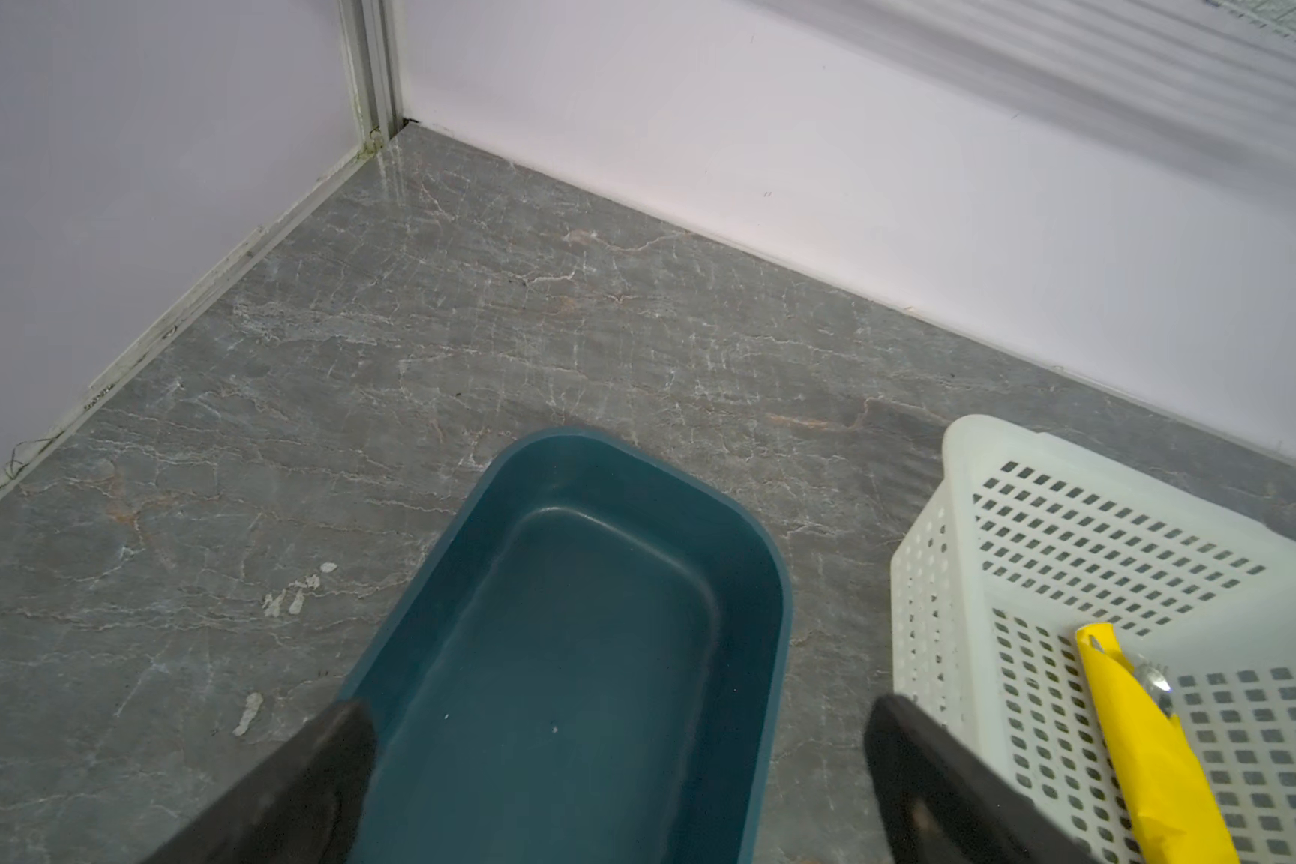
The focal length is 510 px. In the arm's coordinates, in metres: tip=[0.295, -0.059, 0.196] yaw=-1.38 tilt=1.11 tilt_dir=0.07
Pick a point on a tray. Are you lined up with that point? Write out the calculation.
Tray: pixel (777, 593)
Spot straight below the gripper: (513, 796)
Error right in the image ≈ 0.118 m
Error up in the image ≈ 0.077 m
Image right, in the arm's axes = (cos(yaw), sin(yaw)) = (cos(-1.38), sin(-1.38)) = (0.190, -0.982)
Image up, in the arm's axes = (-sin(yaw), cos(yaw)) = (0.982, 0.190)
Move = error right · image right + error up · image up = 0.118 · (0.190, -0.982) + 0.077 · (0.982, 0.190) = (0.098, -0.101) m
Goal = tip + move = (0.295, -0.059) + (0.098, -0.101) = (0.393, -0.160) m
Length of the move = √(0.098² + (-0.101)²) = 0.141 m
Lined up (within 0.02 m)? 0.141 ≥ 0.02, so no
